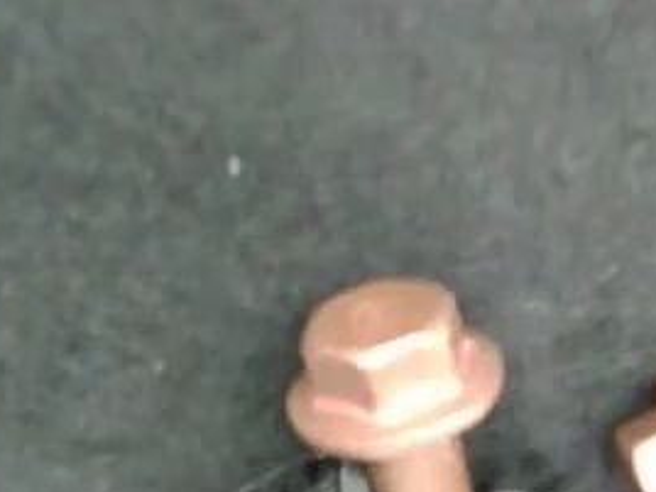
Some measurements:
Query: Pixel (334,214) — depth in cm? No need to be exact.
Result: 12 centimeters
Query: Please determine how far apart pixel (485,140) and pixel (608,410) are. Give it in cm. No need to be exact.
Result: 4 centimeters
Query: Find the distance between pixel (534,449) and pixel (334,214). Give it in cm. No need to be exact.
Result: 4 centimeters
Query: Estimate depth: pixel (534,449). Give it in cm. No need to be exact.
Result: 13 centimeters
Query: Determine the distance from pixel (365,197) to pixel (596,82). Give it in cm. No need to be exact.
Result: 3 centimeters
Query: the depth at pixel (365,197) in cm? No need to be exact.
Result: 12 centimeters
Query: What's the camera's distance to pixel (596,82) in cm? No need to be exact.
Result: 11 centimeters
